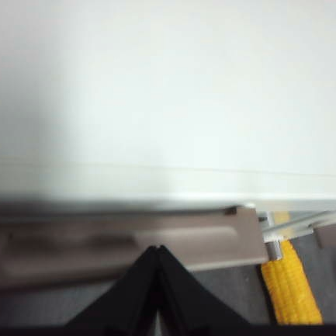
the yellow corn cob at (289, 282) left or right of hand ... right
in-hand camera vertical offset from the gripper axis to the yellow corn cob at (289, 282) ... 159 millimeters down
the yellow corn cob at (289, 282) offset from the jaw tips along pointing direction ... 215 millimeters
